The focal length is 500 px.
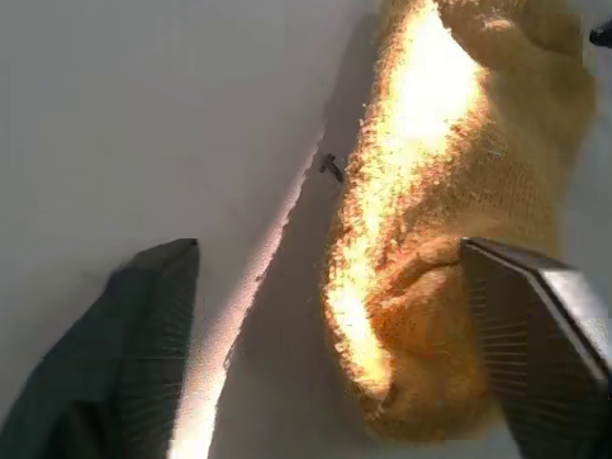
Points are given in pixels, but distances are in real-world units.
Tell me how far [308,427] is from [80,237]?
0.06m

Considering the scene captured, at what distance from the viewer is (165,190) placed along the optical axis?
0.348ft

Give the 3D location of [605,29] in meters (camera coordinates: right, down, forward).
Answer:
(0.100, -0.067, 0.167)

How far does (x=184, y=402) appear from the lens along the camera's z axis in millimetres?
90

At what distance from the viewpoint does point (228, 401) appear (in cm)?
9.2

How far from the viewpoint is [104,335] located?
68mm

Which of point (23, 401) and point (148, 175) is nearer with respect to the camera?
point (23, 401)

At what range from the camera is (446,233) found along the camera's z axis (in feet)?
0.39

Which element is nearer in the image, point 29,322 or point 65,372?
point 65,372

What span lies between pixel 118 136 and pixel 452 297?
3.13 inches

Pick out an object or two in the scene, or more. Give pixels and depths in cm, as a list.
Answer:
- mustard-yellow knitted sock (437, 204): 12.0 cm

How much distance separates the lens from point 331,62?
0.14 metres

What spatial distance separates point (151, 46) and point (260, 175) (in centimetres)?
4.3

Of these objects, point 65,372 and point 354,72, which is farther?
point 354,72

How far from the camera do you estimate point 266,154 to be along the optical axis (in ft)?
0.39

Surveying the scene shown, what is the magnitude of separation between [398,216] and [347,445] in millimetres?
49

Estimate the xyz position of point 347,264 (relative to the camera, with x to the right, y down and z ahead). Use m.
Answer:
(0.009, 0.007, 0.104)

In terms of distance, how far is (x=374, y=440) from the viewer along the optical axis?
0.10m
